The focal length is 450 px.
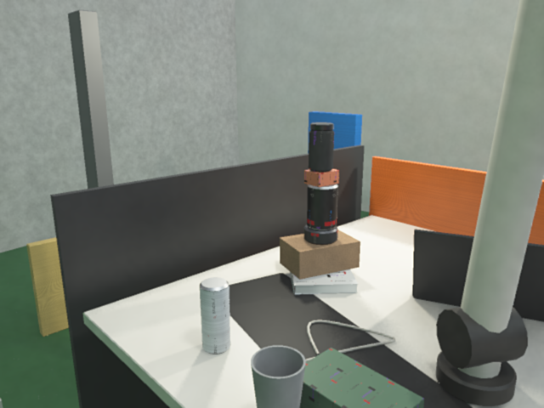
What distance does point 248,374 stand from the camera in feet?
2.551

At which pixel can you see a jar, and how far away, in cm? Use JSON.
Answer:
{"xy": [320, 147], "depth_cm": 105.6}

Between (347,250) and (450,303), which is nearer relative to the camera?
(450,303)

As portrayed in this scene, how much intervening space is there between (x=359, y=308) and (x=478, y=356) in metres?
0.340

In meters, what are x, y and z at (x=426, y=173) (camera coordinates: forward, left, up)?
(1.490, -0.507, 0.099)

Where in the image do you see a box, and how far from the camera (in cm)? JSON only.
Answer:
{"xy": [319, 256], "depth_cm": 109.4}

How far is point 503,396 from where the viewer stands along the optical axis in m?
0.692

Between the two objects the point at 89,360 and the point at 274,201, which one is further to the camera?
the point at 274,201

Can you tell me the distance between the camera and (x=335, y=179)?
110.2 cm

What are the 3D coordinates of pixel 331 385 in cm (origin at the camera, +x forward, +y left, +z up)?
(64.9, -8.6, -26.0)

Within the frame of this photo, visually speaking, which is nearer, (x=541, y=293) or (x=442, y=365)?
(x=442, y=365)

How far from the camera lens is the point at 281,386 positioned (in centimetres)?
59.5

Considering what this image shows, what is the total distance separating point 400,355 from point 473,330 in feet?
0.608

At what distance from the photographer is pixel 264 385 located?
1.968 ft

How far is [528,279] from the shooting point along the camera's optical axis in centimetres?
88.9

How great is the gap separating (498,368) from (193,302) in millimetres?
624

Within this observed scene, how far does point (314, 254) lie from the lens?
1087 millimetres

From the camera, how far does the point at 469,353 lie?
26.70 inches

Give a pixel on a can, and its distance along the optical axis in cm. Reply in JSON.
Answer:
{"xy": [320, 236], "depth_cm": 110.1}

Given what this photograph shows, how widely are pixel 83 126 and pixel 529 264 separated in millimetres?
1688
